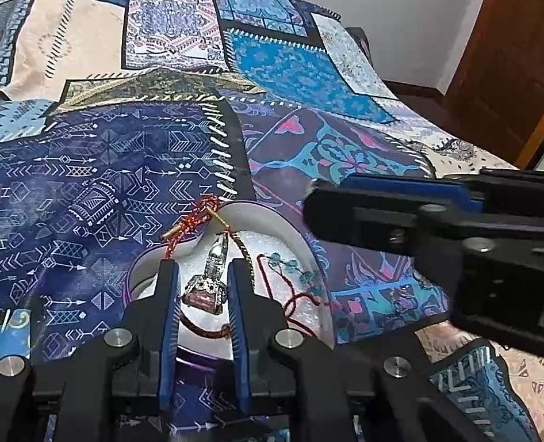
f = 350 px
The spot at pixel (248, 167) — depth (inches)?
9.9 in
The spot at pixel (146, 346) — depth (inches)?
3.1 in
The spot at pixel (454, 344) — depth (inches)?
8.5 in
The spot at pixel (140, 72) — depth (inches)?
16.5 in
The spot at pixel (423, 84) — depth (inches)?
79.8 in
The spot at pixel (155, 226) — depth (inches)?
8.0 in
